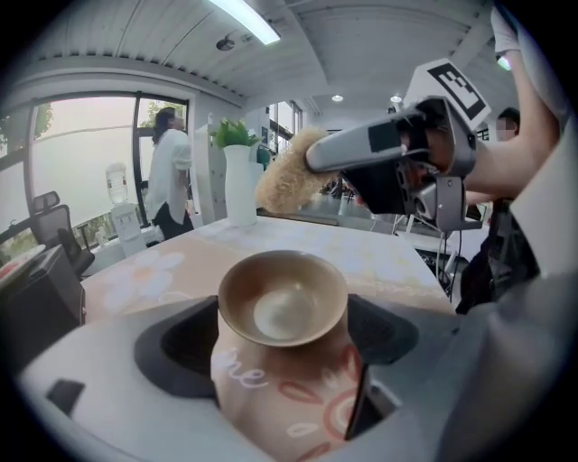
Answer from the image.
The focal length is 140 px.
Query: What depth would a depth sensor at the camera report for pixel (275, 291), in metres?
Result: 0.154
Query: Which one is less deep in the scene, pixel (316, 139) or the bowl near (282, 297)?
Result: pixel (316, 139)
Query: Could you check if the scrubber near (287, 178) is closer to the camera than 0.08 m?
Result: No.
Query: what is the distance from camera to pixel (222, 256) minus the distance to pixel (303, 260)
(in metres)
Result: 0.089
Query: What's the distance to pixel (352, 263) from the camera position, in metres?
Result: 0.223
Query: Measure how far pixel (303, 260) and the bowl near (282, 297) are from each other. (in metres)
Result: 0.050
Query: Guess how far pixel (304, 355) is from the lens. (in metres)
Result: 0.093
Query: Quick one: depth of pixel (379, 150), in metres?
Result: 0.094
